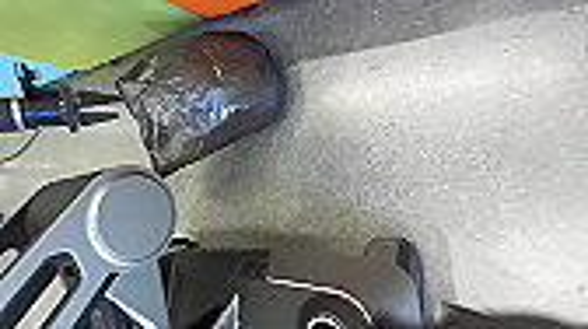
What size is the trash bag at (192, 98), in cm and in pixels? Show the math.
Physical size ~ 28.4 cm
Edge pixels: (141, 123), (270, 61)
Size in the image = sqrt((270 - 141)**2 + (123 - 61)**2) = 143 px
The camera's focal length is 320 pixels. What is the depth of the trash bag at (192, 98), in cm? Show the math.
Depth = focal length * physical size / size in the image = 320 * 28.4 / 143 = 63.6 cm
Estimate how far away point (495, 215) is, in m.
0.511
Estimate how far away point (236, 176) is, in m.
0.813
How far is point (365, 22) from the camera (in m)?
0.636
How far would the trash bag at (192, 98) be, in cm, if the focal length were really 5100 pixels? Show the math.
Depth = focal length * physical size / size in the image = 5100 * 28.4 / 143 = 1012.9 cm
